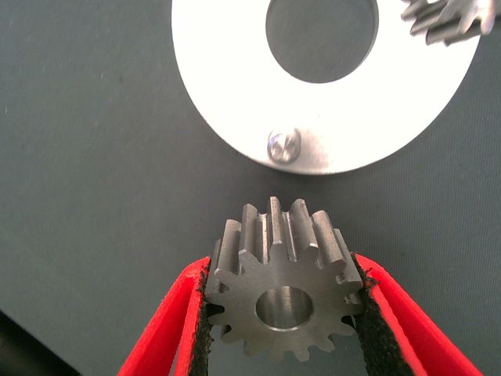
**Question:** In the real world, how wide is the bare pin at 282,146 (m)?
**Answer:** 0.017m

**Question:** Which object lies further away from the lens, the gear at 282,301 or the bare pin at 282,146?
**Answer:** the bare pin

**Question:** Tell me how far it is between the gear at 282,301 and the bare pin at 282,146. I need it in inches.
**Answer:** 3.3in

